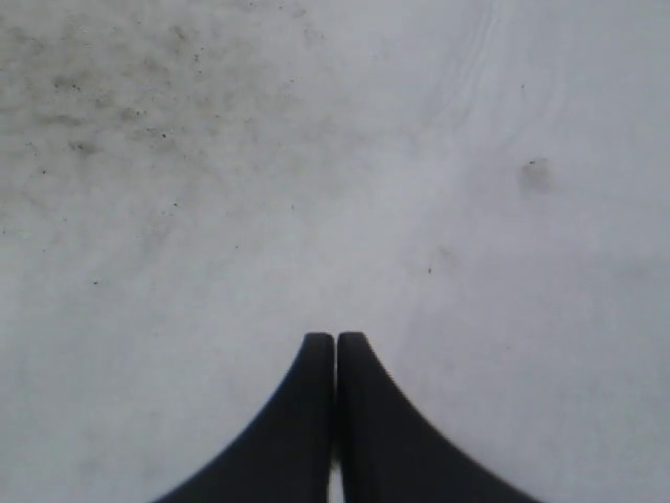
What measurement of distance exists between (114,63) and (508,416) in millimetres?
256

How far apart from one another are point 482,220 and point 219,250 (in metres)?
0.114

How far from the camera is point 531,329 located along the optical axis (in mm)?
197

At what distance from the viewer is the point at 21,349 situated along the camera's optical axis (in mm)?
190

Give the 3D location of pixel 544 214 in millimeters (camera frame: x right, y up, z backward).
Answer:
(92, 6, -227)

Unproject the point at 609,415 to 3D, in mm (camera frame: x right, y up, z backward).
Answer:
(95, -65, -179)

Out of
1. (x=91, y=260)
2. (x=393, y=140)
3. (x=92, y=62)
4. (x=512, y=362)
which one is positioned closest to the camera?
(x=512, y=362)

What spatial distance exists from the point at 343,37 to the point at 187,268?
16.5cm

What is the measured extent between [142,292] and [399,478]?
0.162 metres

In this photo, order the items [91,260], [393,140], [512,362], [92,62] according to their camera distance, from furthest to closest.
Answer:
[92,62]
[393,140]
[91,260]
[512,362]

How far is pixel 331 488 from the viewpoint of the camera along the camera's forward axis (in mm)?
166

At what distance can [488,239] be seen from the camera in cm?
22.0

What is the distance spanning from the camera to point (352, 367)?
9.8 centimetres

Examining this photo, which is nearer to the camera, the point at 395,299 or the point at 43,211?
the point at 395,299

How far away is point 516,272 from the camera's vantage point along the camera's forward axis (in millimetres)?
211

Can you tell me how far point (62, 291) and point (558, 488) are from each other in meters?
0.192

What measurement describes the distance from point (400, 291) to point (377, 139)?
83 mm

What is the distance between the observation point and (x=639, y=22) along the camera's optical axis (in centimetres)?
30.6

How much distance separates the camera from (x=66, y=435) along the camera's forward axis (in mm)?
174

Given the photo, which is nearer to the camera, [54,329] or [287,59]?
[54,329]

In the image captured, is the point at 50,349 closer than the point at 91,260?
Yes

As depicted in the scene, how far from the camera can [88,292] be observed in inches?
8.00

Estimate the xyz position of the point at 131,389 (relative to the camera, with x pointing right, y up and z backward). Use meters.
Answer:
(-0.072, -0.057, -0.183)
